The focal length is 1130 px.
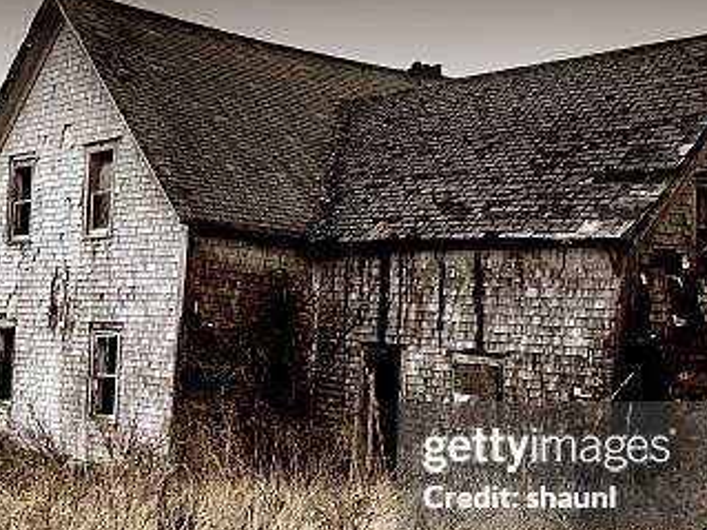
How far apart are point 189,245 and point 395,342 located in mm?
3116

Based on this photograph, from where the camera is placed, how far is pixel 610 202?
44.7 feet

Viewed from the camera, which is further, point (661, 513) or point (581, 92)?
point (581, 92)

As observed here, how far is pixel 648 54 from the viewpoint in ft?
54.2

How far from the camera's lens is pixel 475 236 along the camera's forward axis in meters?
14.4

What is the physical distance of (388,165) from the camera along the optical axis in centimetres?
1747

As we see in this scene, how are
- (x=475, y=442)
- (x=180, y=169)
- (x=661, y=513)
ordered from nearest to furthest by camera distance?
(x=661, y=513)
(x=475, y=442)
(x=180, y=169)

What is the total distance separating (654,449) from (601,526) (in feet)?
12.6

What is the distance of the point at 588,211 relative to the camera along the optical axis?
44.8ft

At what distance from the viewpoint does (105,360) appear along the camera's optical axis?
16.9 metres

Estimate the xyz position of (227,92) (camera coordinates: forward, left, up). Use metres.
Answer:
(18.52, 2.07, 2.82)

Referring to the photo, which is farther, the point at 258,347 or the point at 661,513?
the point at 258,347

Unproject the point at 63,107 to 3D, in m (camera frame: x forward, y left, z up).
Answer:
(17.77, 4.59, 2.49)

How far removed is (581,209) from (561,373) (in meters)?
1.97

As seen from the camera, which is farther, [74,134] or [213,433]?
[74,134]

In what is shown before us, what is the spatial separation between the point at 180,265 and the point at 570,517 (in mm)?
7302

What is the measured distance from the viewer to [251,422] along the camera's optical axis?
1497cm

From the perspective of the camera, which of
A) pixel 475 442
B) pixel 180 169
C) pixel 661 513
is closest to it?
pixel 661 513

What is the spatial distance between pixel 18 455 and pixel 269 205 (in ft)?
16.6

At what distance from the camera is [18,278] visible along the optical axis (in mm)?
18235

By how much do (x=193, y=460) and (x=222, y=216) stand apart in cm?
360

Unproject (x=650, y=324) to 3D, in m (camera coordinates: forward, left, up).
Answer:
(13.56, -3.48, -0.71)

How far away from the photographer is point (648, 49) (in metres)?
16.7
